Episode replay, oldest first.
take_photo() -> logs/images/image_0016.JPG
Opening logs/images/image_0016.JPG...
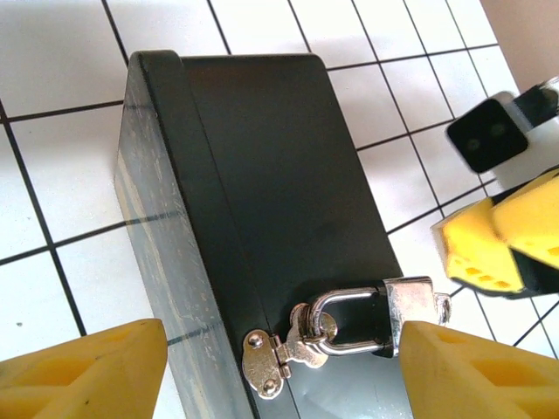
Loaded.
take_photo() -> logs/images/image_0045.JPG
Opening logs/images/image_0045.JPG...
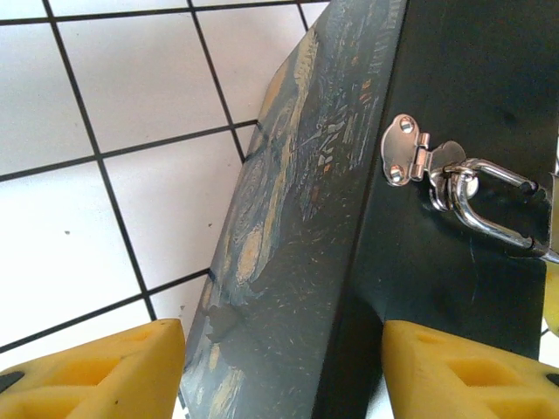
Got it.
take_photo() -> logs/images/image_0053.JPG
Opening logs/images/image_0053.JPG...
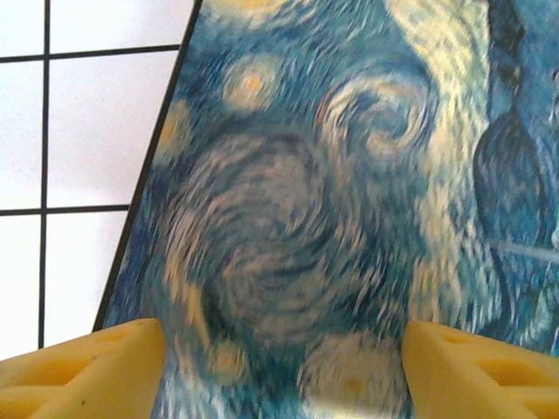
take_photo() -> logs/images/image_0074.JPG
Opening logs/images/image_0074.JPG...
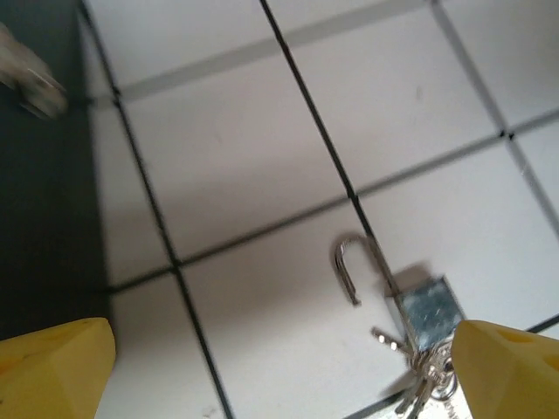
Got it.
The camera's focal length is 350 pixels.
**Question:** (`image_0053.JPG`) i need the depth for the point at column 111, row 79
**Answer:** 21.7 centimetres

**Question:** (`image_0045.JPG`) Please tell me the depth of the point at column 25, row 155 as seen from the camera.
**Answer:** 22.0 centimetres

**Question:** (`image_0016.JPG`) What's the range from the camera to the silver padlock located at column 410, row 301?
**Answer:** 13.4 centimetres

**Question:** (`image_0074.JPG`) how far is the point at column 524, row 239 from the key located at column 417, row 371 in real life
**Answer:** 9.3 centimetres

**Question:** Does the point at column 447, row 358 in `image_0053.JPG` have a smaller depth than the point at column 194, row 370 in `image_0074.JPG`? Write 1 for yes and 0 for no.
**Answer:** 1

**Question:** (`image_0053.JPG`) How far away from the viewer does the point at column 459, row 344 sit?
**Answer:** 7.6 centimetres

